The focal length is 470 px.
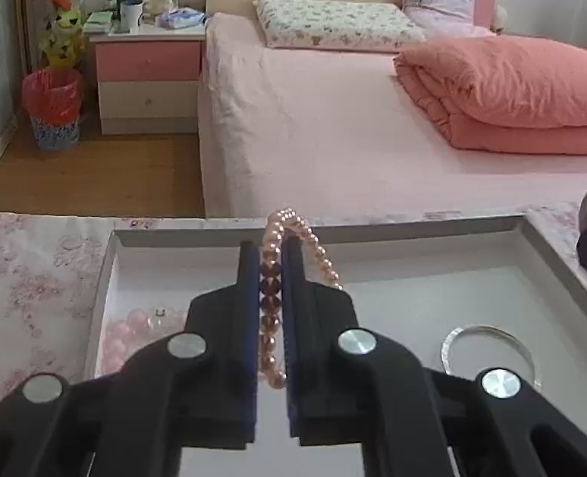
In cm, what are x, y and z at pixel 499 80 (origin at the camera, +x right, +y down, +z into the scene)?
(55.2, -39.4, 109.5)

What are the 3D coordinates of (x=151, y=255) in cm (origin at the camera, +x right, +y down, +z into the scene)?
(-9.8, 1.4, 31.5)

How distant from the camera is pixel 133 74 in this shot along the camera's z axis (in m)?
1.743

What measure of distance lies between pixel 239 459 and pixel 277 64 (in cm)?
147.4

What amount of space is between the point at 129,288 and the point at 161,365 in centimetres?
25.0

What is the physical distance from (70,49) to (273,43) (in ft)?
2.940

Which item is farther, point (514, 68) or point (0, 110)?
point (0, 110)

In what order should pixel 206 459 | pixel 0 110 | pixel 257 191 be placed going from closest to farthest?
pixel 206 459, pixel 257 191, pixel 0 110

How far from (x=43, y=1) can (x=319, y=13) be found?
4.018 ft

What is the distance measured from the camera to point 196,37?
1.693m

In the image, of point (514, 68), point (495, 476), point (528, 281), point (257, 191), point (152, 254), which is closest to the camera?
point (495, 476)

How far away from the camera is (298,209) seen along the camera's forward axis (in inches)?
36.83

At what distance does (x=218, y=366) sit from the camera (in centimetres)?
7.9

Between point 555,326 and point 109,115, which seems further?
point 109,115

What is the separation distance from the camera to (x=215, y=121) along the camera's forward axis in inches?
51.56

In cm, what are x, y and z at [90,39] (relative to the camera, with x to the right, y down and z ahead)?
(-82.1, -77.4, 161.9)

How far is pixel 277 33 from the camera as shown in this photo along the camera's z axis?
1619mm

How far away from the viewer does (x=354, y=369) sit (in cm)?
7.7

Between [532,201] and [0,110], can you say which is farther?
[0,110]

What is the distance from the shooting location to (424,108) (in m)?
1.359

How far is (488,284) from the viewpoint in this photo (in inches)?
13.79

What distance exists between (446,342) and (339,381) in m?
0.247
